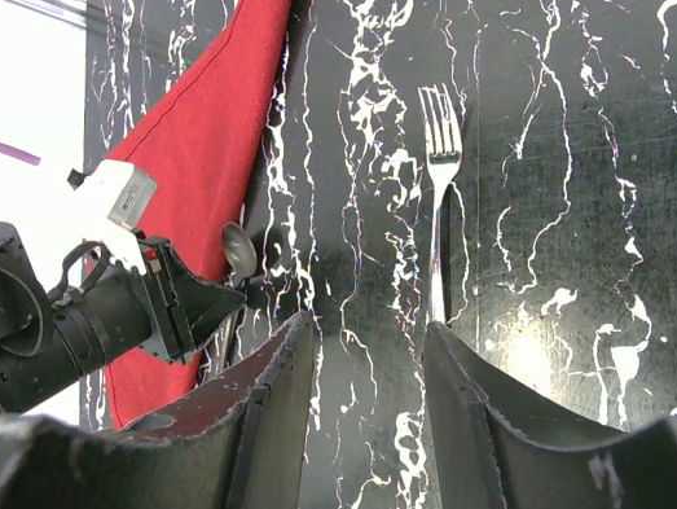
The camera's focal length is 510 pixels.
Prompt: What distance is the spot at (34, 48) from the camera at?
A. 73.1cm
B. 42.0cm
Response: A

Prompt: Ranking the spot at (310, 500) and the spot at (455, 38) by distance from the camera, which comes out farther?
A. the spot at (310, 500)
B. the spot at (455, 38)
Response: A

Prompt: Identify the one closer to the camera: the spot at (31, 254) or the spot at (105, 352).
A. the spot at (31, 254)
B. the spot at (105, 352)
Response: B

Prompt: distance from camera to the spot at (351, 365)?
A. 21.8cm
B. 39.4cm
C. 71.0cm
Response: B

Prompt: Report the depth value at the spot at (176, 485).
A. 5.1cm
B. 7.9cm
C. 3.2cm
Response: A

